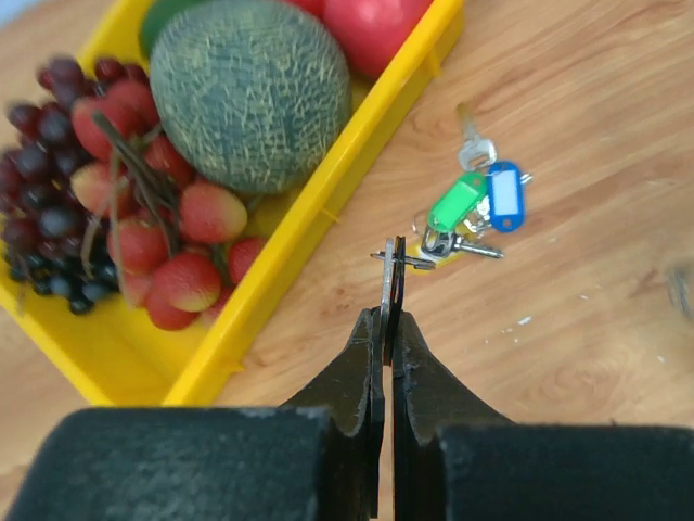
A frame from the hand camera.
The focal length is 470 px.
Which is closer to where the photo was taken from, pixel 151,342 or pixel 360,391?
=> pixel 360,391
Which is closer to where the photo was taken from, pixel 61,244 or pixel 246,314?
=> pixel 246,314
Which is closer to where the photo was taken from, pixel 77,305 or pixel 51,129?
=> pixel 51,129
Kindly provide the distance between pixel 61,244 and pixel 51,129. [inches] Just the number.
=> 3.0
